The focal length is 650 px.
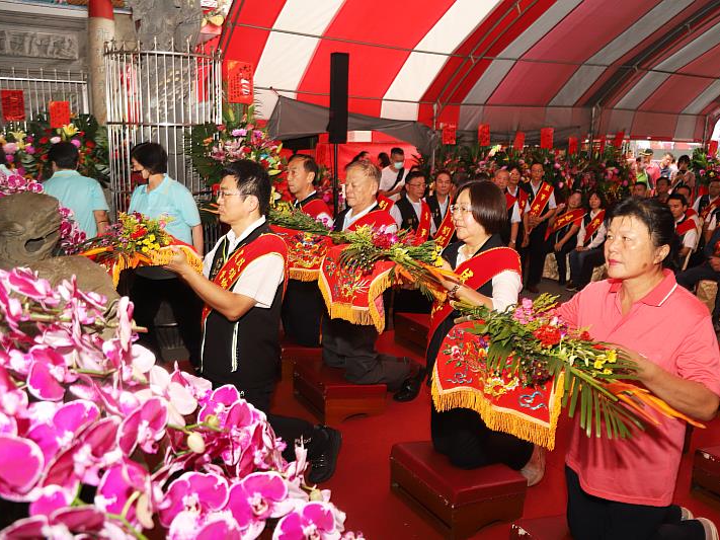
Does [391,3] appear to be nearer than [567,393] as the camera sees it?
No

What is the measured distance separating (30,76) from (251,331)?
554cm

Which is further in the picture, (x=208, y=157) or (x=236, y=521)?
(x=208, y=157)

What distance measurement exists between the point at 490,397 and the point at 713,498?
4.45 ft

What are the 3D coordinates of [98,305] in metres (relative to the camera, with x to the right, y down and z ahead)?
(-0.32, 0.04, 0.79)

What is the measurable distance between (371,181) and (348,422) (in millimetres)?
1379

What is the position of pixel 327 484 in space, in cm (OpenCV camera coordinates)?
(-15, 97, 295)

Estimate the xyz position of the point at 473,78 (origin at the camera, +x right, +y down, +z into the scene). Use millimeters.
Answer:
(1720, -2902, 9915)

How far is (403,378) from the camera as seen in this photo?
3829mm

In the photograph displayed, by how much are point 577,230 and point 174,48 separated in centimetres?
499

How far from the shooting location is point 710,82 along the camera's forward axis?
13.4 meters

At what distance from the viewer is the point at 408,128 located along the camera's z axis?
9161mm

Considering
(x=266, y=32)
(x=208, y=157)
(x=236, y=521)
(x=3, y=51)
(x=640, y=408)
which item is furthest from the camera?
(x=266, y=32)

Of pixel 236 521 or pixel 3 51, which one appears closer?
pixel 236 521

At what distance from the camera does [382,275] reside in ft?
10.5

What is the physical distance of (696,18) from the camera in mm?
10479

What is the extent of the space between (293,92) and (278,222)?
4994 mm

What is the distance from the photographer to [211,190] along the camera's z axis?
463 cm

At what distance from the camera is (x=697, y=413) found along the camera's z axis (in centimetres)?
173

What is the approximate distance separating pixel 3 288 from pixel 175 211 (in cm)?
318

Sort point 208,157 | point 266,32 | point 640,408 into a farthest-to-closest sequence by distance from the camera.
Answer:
point 266,32, point 208,157, point 640,408

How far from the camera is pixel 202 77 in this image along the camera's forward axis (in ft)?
15.1

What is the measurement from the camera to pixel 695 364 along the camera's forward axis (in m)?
1.79
